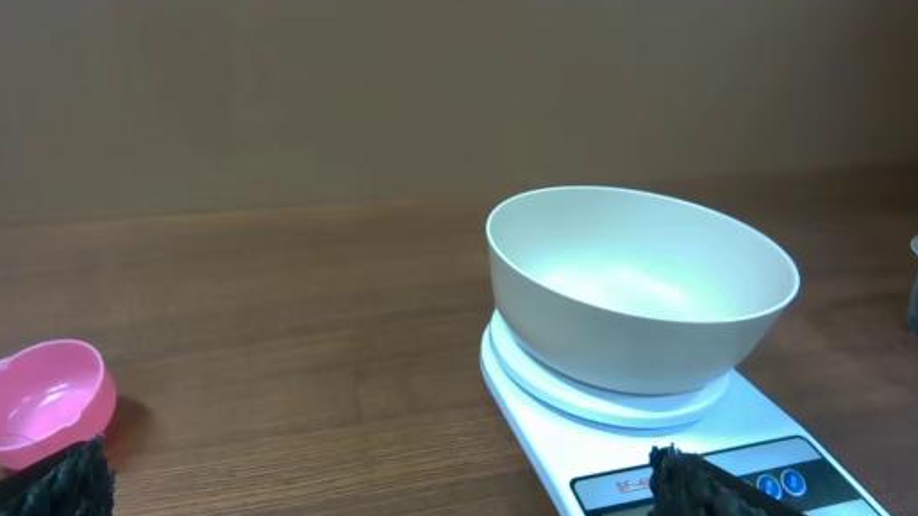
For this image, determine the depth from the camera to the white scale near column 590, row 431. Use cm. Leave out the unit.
31.1

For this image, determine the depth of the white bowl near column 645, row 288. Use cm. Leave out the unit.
39.7

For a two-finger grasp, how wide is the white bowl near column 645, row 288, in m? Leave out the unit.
0.138

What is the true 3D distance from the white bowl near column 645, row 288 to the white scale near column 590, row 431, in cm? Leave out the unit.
13.3

